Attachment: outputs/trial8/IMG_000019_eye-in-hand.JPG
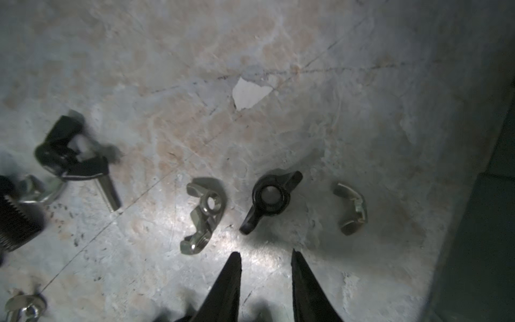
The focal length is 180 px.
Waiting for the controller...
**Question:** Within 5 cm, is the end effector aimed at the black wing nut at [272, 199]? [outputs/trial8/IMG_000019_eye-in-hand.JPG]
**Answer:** yes

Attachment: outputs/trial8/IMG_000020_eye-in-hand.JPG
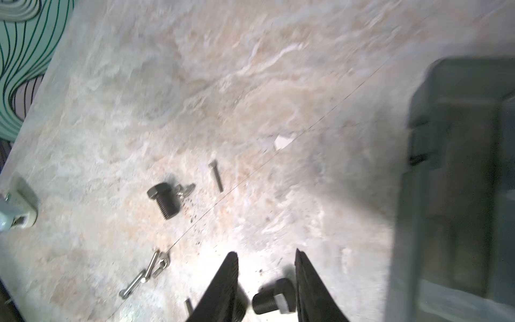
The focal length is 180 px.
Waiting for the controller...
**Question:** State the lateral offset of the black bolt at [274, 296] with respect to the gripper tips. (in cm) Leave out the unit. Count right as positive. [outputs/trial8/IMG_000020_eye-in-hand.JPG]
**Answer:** +1.3

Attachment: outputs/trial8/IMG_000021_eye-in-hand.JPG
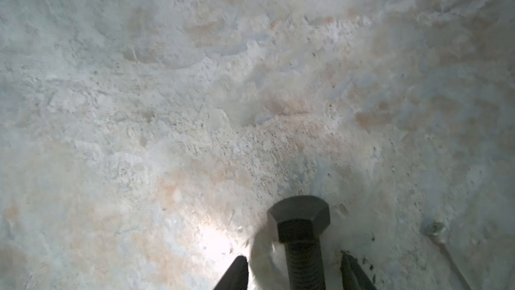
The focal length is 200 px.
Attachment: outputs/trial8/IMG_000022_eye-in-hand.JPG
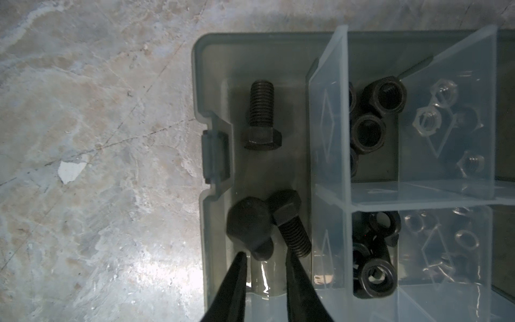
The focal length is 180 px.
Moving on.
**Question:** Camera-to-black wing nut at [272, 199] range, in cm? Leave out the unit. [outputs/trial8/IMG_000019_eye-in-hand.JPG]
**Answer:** 10.2

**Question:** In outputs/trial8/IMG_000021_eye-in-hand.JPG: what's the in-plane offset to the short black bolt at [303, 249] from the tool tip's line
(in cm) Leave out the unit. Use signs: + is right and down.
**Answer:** [+0.6, -1.6]

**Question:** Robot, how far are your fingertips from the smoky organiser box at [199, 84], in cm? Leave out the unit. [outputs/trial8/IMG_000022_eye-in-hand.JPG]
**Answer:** 9.0

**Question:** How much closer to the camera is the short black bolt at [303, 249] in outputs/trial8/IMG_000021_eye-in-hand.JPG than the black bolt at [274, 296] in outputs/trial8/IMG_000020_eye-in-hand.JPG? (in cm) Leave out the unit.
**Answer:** 8.2

